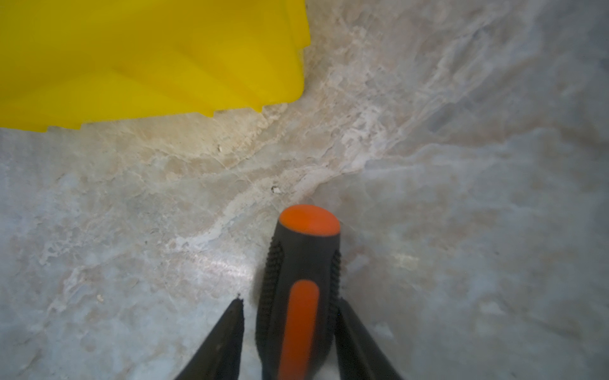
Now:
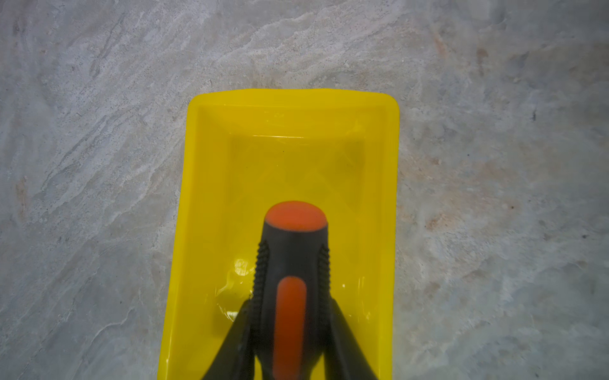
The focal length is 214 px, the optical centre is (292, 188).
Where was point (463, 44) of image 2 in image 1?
out of view
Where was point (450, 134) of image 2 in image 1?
out of view
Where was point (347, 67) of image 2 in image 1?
out of view
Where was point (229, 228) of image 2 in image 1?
out of view
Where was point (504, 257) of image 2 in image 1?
out of view
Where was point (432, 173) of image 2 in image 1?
out of view
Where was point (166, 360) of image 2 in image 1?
out of view
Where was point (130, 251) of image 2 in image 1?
out of view
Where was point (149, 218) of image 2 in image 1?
out of view
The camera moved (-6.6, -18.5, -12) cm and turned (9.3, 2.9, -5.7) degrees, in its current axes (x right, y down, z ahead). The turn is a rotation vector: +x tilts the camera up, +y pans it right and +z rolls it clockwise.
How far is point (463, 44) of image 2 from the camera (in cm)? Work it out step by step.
Match in image 1: out of view, so can't triangulate
Depth ≈ 23.7 cm
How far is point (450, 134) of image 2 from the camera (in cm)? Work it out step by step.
Match in image 1: out of view, so can't triangulate
Depth ≈ 22.9 cm
